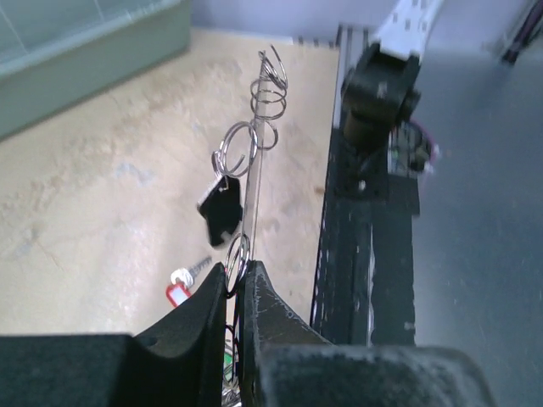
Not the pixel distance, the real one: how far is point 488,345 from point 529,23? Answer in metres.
0.529 metres
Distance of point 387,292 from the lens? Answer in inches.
16.5 inches
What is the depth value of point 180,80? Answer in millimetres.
611 millimetres
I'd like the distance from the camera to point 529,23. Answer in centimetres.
60.4 centimetres
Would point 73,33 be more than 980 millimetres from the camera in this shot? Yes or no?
No
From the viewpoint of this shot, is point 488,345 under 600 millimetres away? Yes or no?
Yes
